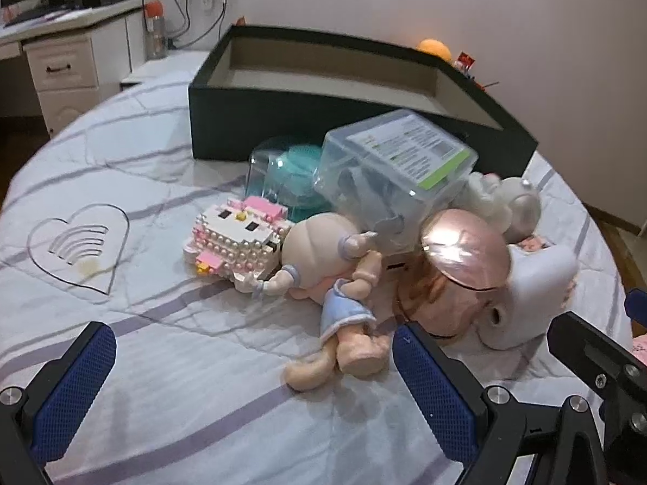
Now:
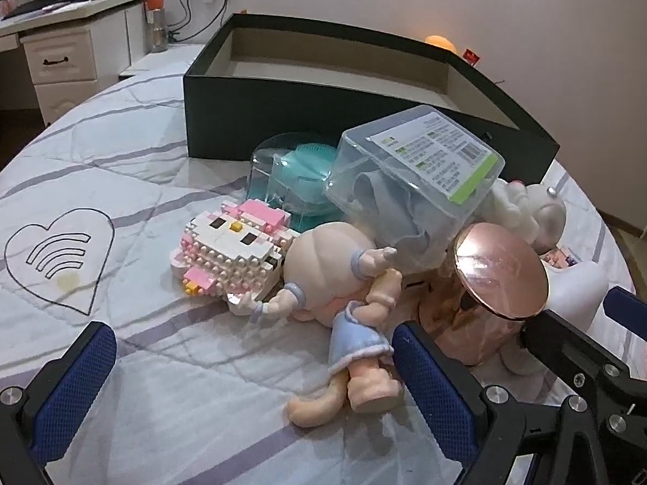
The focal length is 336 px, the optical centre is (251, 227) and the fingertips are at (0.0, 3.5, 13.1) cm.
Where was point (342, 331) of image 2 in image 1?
[331, 304]
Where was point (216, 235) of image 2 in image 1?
[224, 224]
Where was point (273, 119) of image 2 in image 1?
[269, 124]
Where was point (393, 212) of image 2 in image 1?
[372, 200]
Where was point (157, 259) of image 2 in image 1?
[168, 247]
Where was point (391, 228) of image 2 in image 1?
[372, 215]
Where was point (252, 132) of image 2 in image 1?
[250, 136]
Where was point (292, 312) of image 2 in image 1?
[289, 290]
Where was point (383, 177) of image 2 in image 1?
[364, 171]
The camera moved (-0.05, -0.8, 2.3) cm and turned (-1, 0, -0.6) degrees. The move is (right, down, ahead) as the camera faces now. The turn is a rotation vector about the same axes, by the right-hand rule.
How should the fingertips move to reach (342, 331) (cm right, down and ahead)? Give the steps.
Match in image 1: (331, 304)
Lens distortion: too large to triangulate
Estimated depth ≈ 10.8 cm
Right of the camera ≈ 3.1 cm
Down from the camera ≈ 3.5 cm
From the fingertips = (right, down, depth) − fingertips = (3.1, 3.5, 10.8) − (0.0, 3.5, 13.1) = (3.1, 0.0, -2.3) cm
Would the fingertips close on that exact spot? maybe
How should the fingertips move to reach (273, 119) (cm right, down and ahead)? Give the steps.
Match in image 1: (269, 124)
Lens distortion: small
Corrected for the turn = (269, 124) rotated by (1, 0, 0.6) degrees = (270, 118)
Shift in x = 270 − 273 = -3 px, too small to triangulate
Estimated depth ≈ 19.0 cm
Right of the camera ≈ 1.3 cm
Down from the camera ≈ -6.4 cm
From the fingertips = (right, down, depth) − fingertips = (1.3, -6.4, 19.0) − (0.0, 3.5, 13.1) = (1.3, -9.9, 5.9) cm
Would the fingertips close on that exact spot? no
